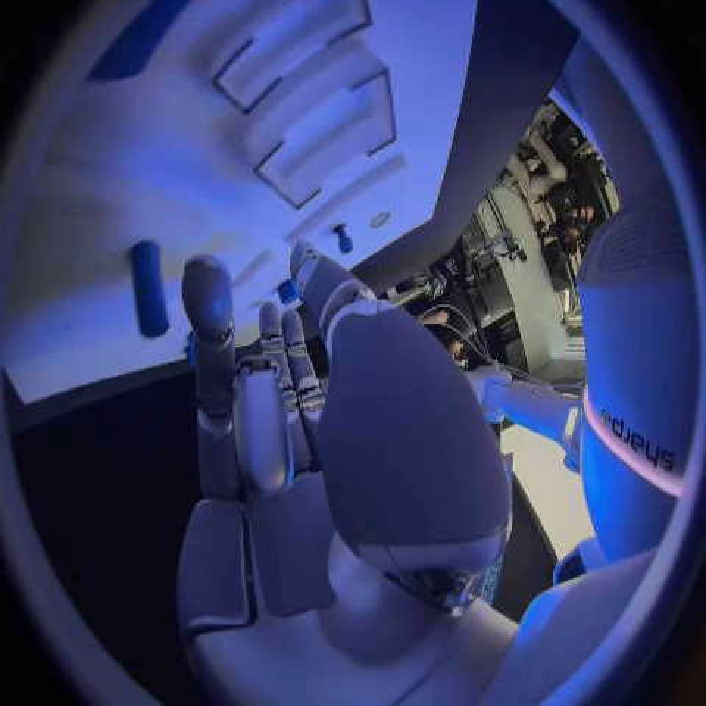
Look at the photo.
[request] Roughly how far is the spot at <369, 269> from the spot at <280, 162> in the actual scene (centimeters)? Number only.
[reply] 30.6
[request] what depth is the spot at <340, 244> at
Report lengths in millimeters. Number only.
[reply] 164
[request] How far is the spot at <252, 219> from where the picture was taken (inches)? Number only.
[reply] 4.3
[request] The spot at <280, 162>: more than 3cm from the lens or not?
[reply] yes
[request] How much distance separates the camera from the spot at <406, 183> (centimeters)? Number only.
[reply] 15.2
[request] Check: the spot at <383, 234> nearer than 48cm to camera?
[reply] yes
